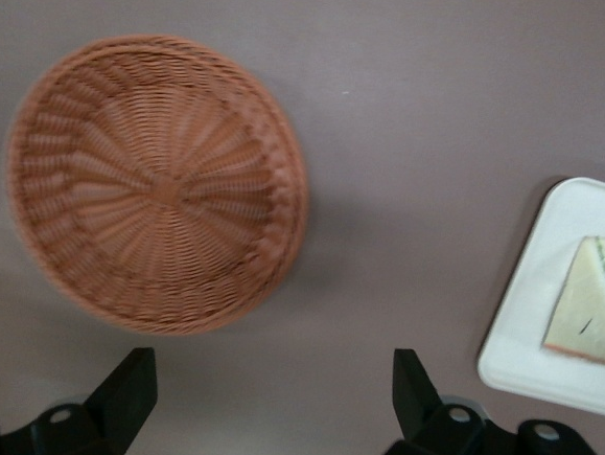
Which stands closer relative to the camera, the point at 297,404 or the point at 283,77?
the point at 283,77

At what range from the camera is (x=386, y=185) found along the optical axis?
44.0 cm

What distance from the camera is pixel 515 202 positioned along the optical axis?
442 mm

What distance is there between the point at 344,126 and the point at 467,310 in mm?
259

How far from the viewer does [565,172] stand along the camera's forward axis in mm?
433

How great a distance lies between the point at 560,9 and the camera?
0.394 m

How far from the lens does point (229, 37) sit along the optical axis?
0.404 meters

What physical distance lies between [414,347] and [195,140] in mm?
346

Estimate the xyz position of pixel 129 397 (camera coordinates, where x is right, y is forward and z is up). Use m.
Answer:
(-0.054, 0.127, -0.053)

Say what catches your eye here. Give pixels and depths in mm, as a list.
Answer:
- tray (530, 336): 477 mm
- basket (160, 183): 429 mm
- sandwich (596, 306): 466 mm

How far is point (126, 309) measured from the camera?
43.1 cm

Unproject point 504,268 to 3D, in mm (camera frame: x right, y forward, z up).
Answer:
(232, 461, -47)

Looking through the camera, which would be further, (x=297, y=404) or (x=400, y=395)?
(x=297, y=404)

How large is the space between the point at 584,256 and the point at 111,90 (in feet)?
1.771

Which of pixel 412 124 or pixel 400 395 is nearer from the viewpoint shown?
pixel 400 395

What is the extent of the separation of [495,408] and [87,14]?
64.3 cm

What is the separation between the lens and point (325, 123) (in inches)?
16.68

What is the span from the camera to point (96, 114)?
0.413 meters
